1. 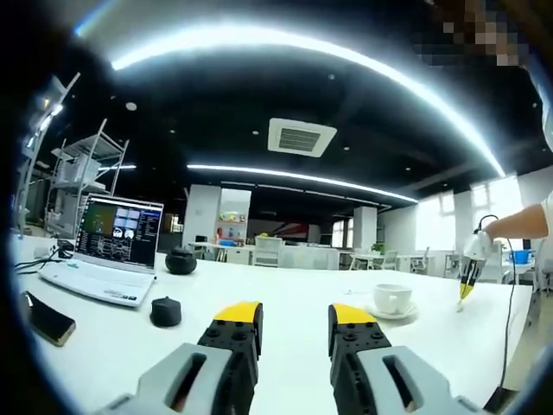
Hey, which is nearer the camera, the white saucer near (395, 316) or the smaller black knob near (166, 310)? The smaller black knob
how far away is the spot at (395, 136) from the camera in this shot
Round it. 7 feet
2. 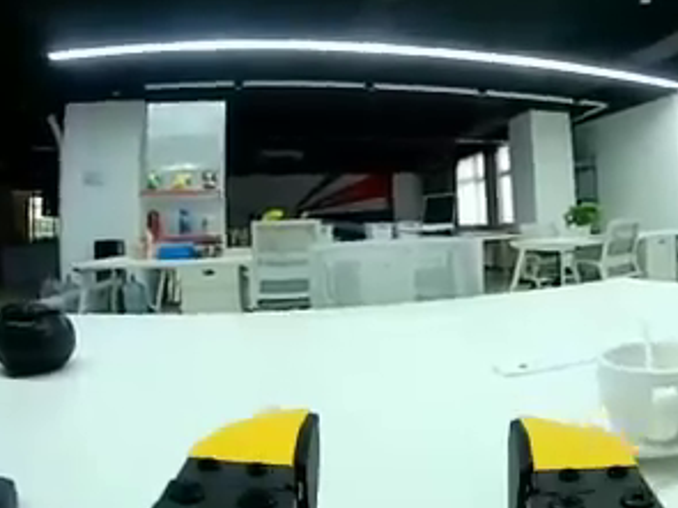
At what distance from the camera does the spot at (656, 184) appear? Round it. 17 feet
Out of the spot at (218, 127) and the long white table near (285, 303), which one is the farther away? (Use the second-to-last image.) The spot at (218, 127)
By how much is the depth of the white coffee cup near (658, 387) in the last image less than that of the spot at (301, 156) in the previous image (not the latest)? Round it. 10 feet
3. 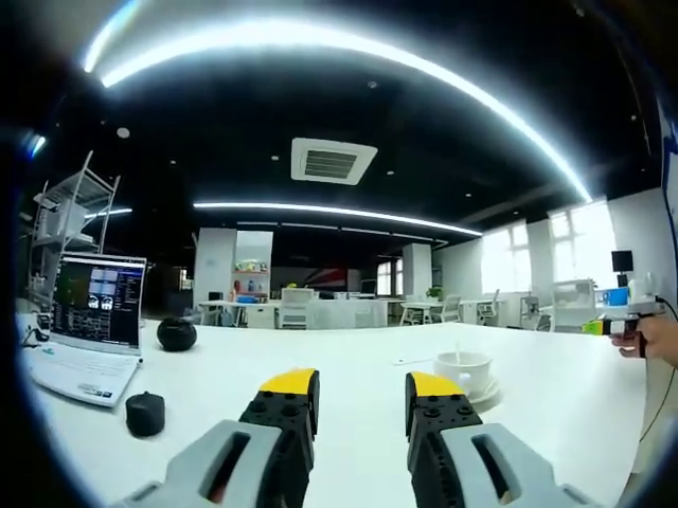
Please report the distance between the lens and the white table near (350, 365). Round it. 2 feet
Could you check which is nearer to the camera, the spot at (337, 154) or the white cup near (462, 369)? The white cup near (462, 369)
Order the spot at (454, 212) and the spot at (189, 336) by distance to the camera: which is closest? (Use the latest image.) The spot at (189, 336)
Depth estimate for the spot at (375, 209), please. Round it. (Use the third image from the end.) 20 feet
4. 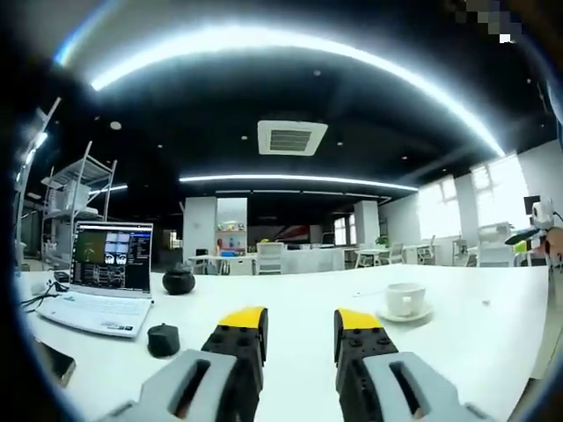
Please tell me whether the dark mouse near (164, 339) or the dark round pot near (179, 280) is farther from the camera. The dark round pot
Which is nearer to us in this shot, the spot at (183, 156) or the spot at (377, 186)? The spot at (183, 156)
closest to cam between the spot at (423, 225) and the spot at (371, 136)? The spot at (371, 136)
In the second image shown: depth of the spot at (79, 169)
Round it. 16 feet
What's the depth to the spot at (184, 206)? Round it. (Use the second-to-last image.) 11 feet
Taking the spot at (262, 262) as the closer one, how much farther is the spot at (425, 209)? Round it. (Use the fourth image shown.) 5 feet
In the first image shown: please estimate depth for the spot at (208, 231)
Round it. 16 feet
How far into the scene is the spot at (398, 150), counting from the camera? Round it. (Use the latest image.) 10 feet
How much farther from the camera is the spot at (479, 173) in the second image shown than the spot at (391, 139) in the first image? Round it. 10 feet
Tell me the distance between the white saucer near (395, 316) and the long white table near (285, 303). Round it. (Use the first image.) 1 foot
